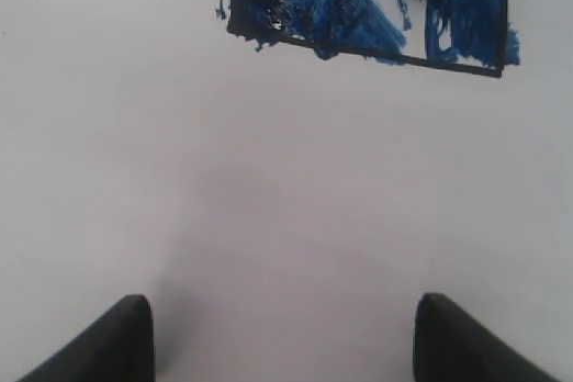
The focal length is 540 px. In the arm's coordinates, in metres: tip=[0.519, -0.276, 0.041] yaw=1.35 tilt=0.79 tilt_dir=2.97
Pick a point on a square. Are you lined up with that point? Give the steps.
Square: at (367, 4)
Where the gripper would land if lowered straight down: (285, 340)
Offset right in the image ≈ 0.025 m
Offset up in the image ≈ 0.098 m
Image right, in the arm's axes = (cos(yaw), sin(yaw)) = (cos(1.35), sin(1.35)) = (0.219, 0.976)
Image up, in the arm's axes = (-sin(yaw), cos(yaw)) = (-0.976, 0.219)
Move = offset right * image right + offset up * image up = 0.025 * (0.219, 0.976) + 0.098 * (-0.976, 0.219) = (-0.090, 0.046) m
Target = tip + move = (0.519, -0.276) + (-0.090, 0.046) = (0.429, -0.230) m
Distance to move = sqrt((-0.090)^2 + 0.046^2) = 0.101 m
Lined up (within 0.02 m)? 0.101 >= 0.02, so no
